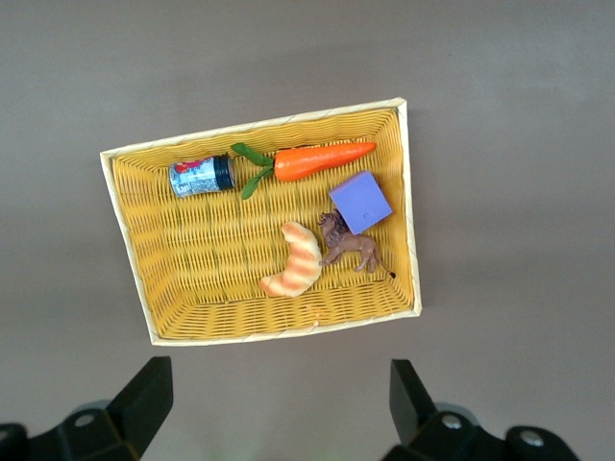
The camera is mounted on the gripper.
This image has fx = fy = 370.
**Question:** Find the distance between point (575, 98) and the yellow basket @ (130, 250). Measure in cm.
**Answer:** 64.2

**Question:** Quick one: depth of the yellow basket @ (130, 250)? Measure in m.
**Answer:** 0.504

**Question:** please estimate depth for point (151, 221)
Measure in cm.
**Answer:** 53.4

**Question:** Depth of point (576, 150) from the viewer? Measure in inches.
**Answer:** 20.3

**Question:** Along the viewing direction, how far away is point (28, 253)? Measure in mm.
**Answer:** 567

